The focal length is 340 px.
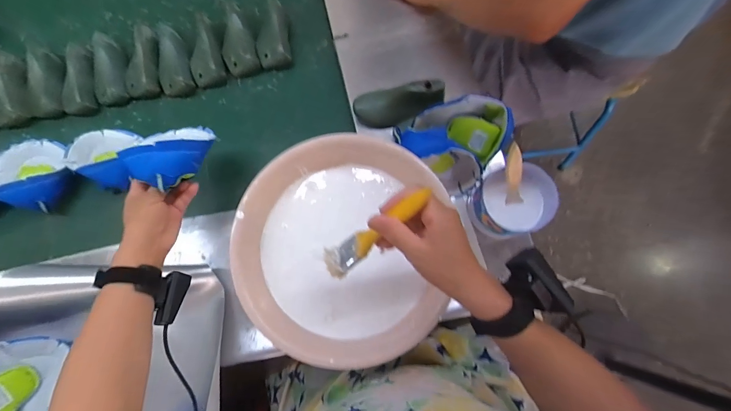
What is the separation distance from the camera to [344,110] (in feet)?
2.30

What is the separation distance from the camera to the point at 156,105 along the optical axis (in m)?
0.69

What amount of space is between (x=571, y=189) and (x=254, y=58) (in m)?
1.29

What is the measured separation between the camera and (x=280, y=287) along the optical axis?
0.50 m

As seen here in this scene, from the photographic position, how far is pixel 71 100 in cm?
65.0

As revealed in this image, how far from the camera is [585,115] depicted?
1198mm

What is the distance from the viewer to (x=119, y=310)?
0.37 meters

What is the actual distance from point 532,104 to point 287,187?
1.906ft

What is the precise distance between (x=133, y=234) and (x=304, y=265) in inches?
9.00

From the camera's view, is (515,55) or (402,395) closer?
(402,395)

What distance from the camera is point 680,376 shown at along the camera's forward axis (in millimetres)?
862

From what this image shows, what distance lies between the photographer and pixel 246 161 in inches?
25.48

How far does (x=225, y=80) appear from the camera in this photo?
2.268ft

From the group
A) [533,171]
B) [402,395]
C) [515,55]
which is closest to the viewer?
[402,395]

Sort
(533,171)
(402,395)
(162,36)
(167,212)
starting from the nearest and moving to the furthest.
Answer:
1. (402,395)
2. (167,212)
3. (533,171)
4. (162,36)

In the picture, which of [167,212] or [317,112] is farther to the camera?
[317,112]

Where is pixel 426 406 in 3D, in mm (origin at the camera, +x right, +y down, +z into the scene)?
(58, 194, 326)

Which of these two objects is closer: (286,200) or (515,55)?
(286,200)

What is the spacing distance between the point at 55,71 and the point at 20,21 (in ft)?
0.96

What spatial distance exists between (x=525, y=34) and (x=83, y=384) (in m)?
0.73

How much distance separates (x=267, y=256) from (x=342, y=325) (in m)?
0.15

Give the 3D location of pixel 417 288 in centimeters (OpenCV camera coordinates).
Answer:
(7.5, 12.2, 50.2)

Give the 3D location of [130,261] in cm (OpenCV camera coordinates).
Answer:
(-29.3, 6.9, 41.0)
